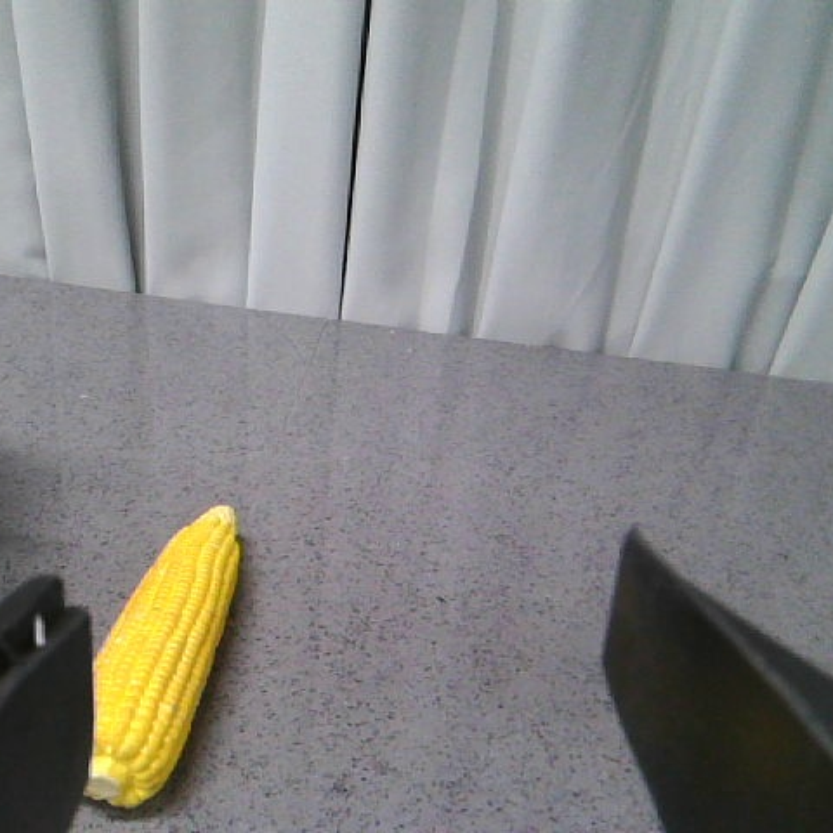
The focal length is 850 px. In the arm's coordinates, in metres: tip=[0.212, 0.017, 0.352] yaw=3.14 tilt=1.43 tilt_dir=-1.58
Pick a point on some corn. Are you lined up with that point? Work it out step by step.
Corn: at (153, 660)
Spot straight below the gripper: below the image
Gap right in the image ≈ -0.072 m
Gap up in the image ≈ 0.184 m
Image right, in the arm's axes = (cos(yaw), sin(yaw)) = (cos(3.14), sin(3.14)) = (-1.000, 0.002)
Image up, in the arm's axes = (-sin(yaw), cos(yaw)) = (-0.002, -1.000)
Move = gap right × image right + gap up × image up = -0.072 × (-1.000, 0.002) + 0.184 × (-0.002, -1.000) = (0.072, -0.184) m
Target = tip + move = (0.212, 0.017) + (0.072, -0.184) = (0.284, -0.167) m
Length of the move = √(0.072² + (-0.184)²) = 0.198 m
Lined up (within 0.02 m)? 0.198 ≥ 0.02, so no
